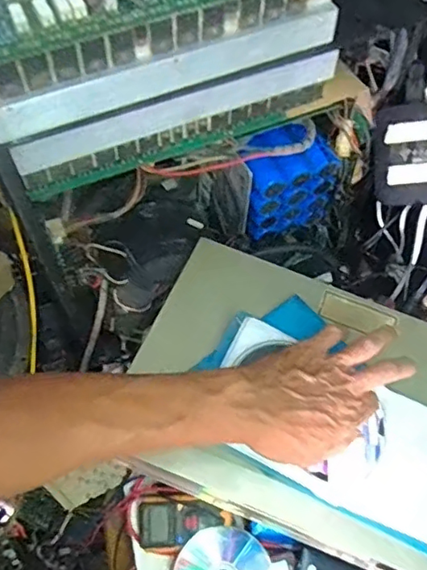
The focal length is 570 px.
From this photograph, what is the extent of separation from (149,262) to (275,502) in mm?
334

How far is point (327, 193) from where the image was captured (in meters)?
0.735

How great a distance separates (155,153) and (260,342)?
0.702ft

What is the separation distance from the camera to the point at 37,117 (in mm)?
469

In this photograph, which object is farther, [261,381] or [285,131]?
[285,131]

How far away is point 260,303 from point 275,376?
0.602 feet

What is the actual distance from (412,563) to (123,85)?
1.611ft

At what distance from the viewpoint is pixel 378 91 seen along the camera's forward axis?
63.5 centimetres

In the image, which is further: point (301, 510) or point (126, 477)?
point (126, 477)

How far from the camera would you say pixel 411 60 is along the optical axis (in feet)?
1.972

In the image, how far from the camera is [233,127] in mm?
585

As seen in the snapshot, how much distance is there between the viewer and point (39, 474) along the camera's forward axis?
1.244 ft

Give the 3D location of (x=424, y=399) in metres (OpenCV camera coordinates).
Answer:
(0.218, 0.118, 0.575)

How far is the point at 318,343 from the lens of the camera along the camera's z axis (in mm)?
509

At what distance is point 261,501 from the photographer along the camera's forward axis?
20.82 inches

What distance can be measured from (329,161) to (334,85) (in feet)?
0.330

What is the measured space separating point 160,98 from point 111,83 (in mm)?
48

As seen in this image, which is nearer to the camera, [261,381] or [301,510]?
[261,381]

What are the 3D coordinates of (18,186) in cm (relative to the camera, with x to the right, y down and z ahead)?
(-17.6, -8.9, 52.5)

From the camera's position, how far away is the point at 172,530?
0.691 m

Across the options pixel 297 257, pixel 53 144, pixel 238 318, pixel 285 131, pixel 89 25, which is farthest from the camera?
pixel 297 257

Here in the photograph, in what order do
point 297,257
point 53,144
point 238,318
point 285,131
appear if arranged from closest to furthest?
point 53,144 < point 238,318 < point 285,131 < point 297,257

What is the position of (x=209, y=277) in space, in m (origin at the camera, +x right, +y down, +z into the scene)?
(-0.004, -0.008, 0.638)
